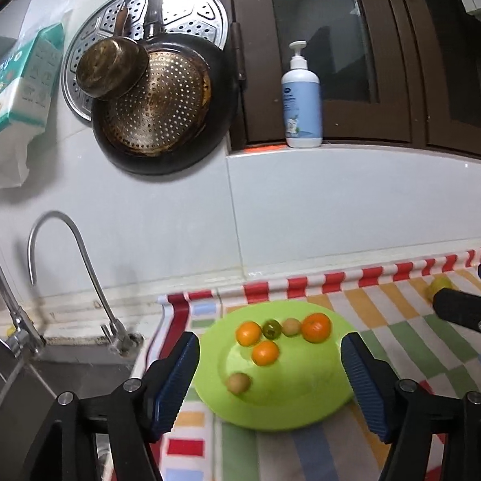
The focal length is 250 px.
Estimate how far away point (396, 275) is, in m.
0.45
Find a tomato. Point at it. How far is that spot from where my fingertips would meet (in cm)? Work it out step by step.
Where the fingertips would meet: at (269, 337), depth ≈ 13.1 cm
Tomato: at (317, 326), depth ≈ 31.9 cm
Ahead = object depth - fingertip depth = 31.9 - 13.1 = 18.8 cm
Right of the fingertips ≈ 6.2 cm
Down from the fingertips ≈ 3.7 cm
Total distance = sqrt(ahead^2 + right^2 + down^2) = sqrt(18.8^2 + 6.2^2 + 3.7^2) = 20.1 cm
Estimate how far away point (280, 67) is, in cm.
33.0
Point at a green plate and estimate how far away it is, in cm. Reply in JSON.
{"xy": [305, 385], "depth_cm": 27.2}
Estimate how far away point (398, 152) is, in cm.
35.9
